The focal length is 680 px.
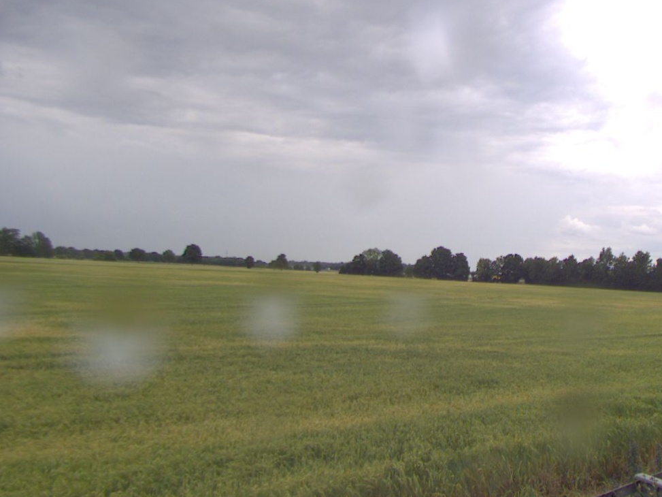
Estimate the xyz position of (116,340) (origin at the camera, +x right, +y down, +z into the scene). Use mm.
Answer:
(-6515, 2778, 22110)

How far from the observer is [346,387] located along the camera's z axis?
1394 centimetres

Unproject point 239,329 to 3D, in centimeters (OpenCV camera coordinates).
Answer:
(-355, 311, 2768)

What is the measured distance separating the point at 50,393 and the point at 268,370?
5058 millimetres

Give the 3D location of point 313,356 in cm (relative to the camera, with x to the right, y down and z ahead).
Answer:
(-45, 300, 1967)

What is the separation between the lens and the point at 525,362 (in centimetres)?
1941

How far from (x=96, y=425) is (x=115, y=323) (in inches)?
716

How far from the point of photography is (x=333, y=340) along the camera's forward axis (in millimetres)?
24289

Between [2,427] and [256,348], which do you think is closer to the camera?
[2,427]

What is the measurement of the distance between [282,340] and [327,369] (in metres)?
7.35

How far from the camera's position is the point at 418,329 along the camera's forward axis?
3201 centimetres

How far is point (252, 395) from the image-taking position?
1289cm

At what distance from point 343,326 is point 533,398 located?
781 inches

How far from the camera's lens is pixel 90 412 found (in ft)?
35.1

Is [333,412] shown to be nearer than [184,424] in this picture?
No

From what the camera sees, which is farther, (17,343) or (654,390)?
(17,343)

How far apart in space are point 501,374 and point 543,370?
1799 millimetres

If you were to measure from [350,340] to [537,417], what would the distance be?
1389 centimetres

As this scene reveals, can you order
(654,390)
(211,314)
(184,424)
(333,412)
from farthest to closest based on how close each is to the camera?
(211,314) > (654,390) > (333,412) > (184,424)

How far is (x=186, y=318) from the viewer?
3157cm

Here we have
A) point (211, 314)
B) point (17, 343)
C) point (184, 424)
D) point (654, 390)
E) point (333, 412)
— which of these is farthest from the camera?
point (211, 314)

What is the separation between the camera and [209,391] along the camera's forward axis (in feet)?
44.2

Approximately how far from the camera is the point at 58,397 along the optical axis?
487 inches
